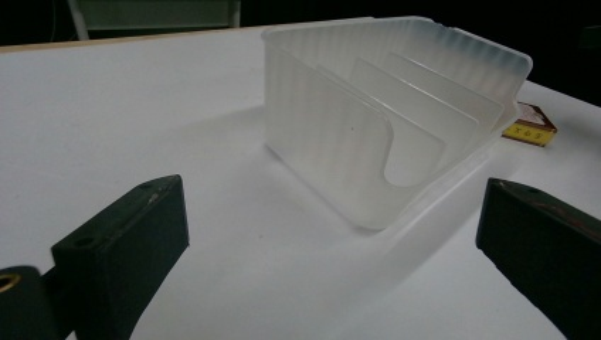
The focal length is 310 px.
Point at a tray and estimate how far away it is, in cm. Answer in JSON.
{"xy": [333, 135], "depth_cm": 19.4}
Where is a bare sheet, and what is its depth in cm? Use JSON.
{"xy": [142, 105], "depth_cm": 29.6}
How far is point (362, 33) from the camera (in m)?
0.29
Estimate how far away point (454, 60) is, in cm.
31.8
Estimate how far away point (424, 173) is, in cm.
23.3
